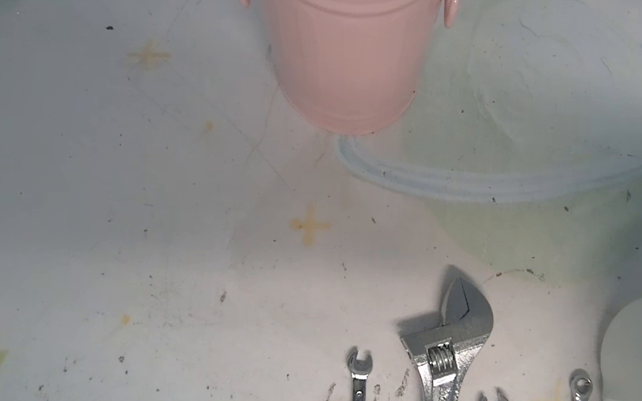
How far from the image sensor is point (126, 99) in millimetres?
285

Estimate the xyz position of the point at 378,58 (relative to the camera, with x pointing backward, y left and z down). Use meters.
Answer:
(-0.204, -0.030, -0.062)

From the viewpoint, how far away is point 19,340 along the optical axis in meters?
0.250

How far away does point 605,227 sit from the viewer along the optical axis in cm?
24.3

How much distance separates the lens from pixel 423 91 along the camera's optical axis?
27.6cm

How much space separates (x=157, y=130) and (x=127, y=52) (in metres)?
0.050

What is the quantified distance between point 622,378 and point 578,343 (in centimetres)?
3.7

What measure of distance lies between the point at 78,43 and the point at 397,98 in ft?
0.637

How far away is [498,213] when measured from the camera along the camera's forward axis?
250mm

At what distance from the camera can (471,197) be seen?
10.01 inches

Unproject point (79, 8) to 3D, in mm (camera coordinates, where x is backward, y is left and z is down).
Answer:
(-303, 139, -105)

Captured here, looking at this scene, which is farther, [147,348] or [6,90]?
[6,90]

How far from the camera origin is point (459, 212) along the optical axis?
0.828 ft

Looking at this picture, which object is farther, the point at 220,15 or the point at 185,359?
the point at 220,15

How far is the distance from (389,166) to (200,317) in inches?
5.57

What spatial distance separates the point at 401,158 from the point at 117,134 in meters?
0.169

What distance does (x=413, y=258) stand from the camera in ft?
0.808

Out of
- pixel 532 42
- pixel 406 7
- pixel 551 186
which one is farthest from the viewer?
pixel 532 42

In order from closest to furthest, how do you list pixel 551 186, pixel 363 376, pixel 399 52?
pixel 399 52 → pixel 363 376 → pixel 551 186

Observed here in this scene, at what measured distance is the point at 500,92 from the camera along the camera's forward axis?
10.77 inches

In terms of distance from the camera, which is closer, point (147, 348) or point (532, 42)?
point (147, 348)

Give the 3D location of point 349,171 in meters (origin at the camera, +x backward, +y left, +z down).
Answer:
(-0.264, -0.020, -0.016)

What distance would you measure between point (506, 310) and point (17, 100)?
1.027 ft
